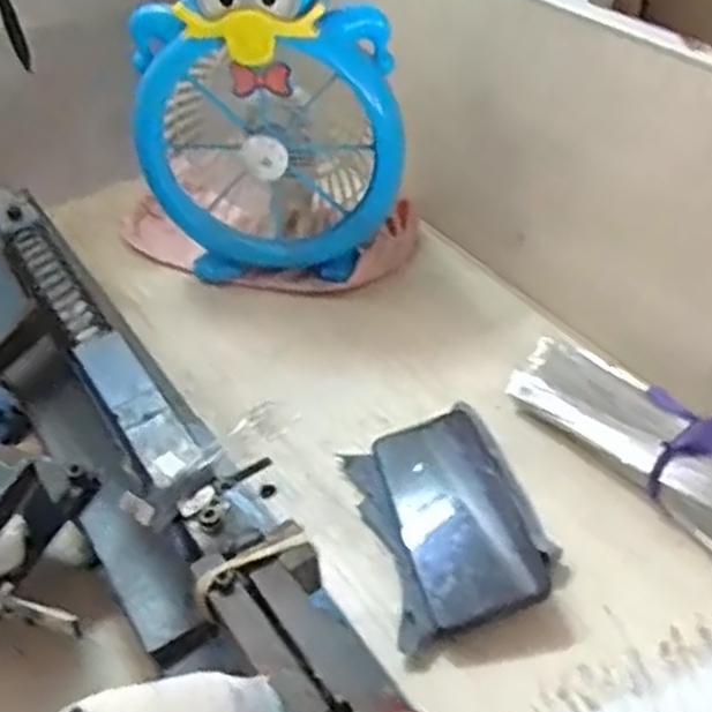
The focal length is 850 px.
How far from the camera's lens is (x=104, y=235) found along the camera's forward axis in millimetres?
856

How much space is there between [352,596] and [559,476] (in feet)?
0.591

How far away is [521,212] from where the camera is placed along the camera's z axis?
743mm

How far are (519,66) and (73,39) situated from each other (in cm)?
69.7

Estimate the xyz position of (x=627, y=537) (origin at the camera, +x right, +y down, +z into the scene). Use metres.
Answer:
(0.192, 0.128, 0.601)

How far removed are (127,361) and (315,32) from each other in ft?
1.039

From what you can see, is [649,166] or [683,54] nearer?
[683,54]

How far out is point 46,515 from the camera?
54.2 centimetres

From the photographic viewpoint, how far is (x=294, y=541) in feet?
1.300

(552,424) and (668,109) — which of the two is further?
(552,424)

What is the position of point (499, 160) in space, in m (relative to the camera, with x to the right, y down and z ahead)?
(0.127, -0.174, 0.743)

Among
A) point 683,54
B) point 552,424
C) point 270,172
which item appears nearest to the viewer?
point 683,54

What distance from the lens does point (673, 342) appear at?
0.650 meters

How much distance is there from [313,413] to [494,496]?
16.1 cm

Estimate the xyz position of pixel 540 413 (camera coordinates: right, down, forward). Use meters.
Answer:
(0.140, 0.043, 0.640)

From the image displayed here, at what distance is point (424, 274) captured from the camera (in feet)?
2.503

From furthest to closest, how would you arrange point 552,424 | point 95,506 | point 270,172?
point 270,172, point 552,424, point 95,506

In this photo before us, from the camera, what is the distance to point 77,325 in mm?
540

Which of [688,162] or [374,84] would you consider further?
[374,84]

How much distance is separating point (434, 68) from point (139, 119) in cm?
26.0

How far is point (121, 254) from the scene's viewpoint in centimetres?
82.2

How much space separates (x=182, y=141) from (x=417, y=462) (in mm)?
406

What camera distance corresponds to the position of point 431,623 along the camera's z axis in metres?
0.526
